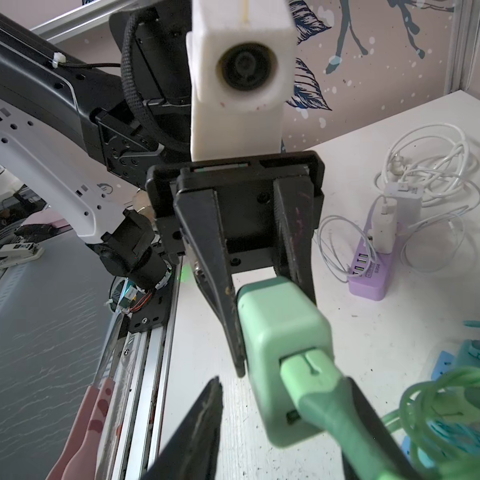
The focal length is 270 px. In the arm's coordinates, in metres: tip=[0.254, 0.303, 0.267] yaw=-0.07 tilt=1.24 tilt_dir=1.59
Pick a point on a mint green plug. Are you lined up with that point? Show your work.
Mint green plug: at (286, 327)
Going straight down, the gripper lands at: (281, 390)
Error right in the picture ≈ 0.008 m
Error up in the picture ≈ 0.009 m
Picture right, in the arm's axes = (cos(yaw), sin(yaw)) = (cos(-0.07), sin(-0.07)) = (0.998, -0.070)
Picture up, in the arm's axes = (-sin(yaw), cos(yaw)) = (0.070, 0.998)
Move = error right · picture right + error up · picture up = 0.008 · (0.998, -0.070) + 0.009 · (0.070, 0.998) = (0.009, 0.008) m
Target = tip + move = (0.254, 0.303) + (0.009, 0.008) = (0.263, 0.311) m
Distance to move = √(0.009² + 0.008²) = 0.012 m
Lined up (within 0.02 m)? 0.012 < 0.02, so yes
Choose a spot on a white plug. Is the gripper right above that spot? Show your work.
White plug: at (384, 212)
Going straight down, the gripper lands at: (281, 390)
Error right in the picture ≈ 0.100 m
Error up in the picture ≈ 0.239 m
Picture right, in the arm's axes = (cos(yaw), sin(yaw)) = (cos(-0.07), sin(-0.07)) = (0.998, -0.070)
Picture up, in the arm's axes = (-sin(yaw), cos(yaw)) = (0.070, 0.998)
Move = error right · picture right + error up · picture up = 0.100 · (0.998, -0.070) + 0.239 · (0.070, 0.998) = (0.117, 0.232) m
Target = tip + move = (0.254, 0.303) + (0.117, 0.232) = (0.371, 0.535) m
Distance to move = √(0.117² + 0.232²) = 0.260 m
Lined up (within 0.02 m)? 0.260 ≥ 0.02, so no
